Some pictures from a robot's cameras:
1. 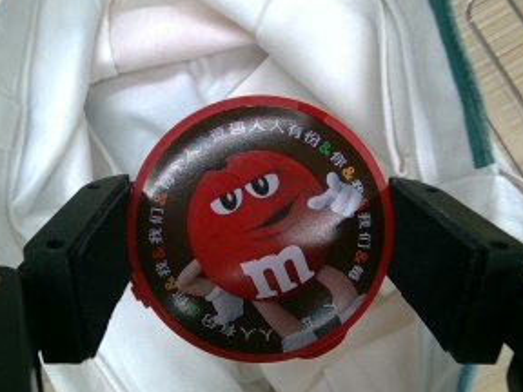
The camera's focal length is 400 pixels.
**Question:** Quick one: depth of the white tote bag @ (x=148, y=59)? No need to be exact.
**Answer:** Approx. 0.24m.

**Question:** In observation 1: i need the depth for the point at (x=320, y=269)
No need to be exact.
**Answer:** Approx. 0.09m.

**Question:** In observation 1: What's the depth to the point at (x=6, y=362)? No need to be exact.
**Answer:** Approx. 0.05m.

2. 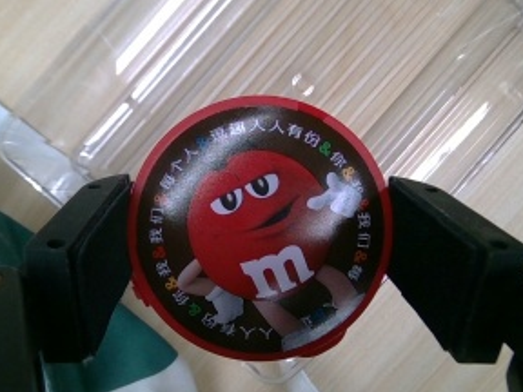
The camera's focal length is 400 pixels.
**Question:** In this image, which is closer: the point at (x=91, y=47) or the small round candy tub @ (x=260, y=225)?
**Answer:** The small round candy tub @ (x=260, y=225).

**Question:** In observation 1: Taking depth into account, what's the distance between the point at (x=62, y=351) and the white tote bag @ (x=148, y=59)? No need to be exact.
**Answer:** Approx. 0.20m.

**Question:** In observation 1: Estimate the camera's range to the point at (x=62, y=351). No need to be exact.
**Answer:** Approx. 0.07m.

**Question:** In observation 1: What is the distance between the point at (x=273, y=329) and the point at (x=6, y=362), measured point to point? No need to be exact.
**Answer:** Approx. 0.05m.

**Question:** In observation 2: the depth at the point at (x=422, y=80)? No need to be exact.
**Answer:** Approx. 0.25m.

